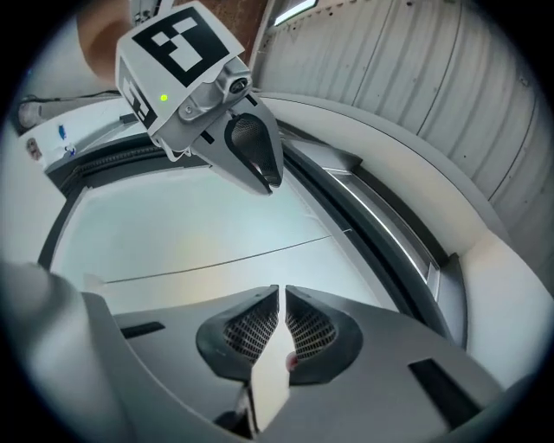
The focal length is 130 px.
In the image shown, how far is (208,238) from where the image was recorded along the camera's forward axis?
23.0 cm

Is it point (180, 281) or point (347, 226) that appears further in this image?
point (347, 226)

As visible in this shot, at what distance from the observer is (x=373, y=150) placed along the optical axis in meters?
0.723

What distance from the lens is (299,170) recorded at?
0.357 metres

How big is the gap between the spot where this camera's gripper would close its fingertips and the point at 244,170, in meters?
0.111

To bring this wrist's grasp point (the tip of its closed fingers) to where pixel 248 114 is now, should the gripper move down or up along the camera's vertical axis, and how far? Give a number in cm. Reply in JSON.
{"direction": "up", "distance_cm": 16.8}

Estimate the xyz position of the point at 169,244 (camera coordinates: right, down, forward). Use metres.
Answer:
(-0.201, 0.041, 0.196)

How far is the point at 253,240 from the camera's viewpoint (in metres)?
0.258

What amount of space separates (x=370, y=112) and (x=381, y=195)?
66.4cm

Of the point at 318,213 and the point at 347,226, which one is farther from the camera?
the point at 318,213

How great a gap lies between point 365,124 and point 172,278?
1290mm

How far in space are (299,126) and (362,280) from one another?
1.582 meters

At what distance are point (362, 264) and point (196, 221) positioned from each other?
0.366 metres

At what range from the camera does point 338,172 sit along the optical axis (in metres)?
0.772

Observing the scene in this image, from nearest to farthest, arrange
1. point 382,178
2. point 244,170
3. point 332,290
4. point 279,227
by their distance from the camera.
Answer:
point 244,170 → point 332,290 → point 279,227 → point 382,178

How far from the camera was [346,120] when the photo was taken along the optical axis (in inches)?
32.38

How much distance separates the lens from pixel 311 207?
0.374m

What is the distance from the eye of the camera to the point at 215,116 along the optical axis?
0.296ft

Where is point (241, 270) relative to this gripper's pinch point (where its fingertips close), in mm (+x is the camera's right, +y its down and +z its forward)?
(-58, 29, 104)

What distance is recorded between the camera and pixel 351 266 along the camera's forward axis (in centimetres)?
27.7

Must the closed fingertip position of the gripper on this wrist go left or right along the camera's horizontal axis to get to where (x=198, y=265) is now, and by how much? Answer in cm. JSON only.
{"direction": "left", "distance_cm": 12.8}

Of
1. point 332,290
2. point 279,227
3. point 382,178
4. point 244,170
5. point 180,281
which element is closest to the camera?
point 244,170

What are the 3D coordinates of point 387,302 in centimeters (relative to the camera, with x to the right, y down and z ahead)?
(21.6, 16.1, 19.3)

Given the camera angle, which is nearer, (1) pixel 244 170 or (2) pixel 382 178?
(1) pixel 244 170

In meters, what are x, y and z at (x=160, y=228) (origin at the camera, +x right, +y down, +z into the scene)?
(-0.237, 0.013, 0.208)

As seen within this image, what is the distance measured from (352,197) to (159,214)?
0.436m

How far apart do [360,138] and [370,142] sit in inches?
3.53
